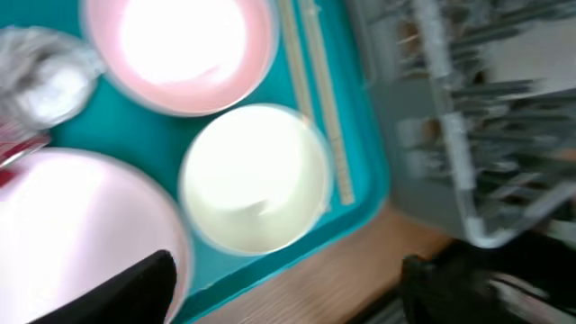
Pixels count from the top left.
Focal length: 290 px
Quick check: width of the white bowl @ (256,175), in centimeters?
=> 12.1 cm
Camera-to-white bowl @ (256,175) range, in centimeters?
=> 25.8 cm
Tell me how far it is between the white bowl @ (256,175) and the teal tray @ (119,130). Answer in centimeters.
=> 11.8 cm
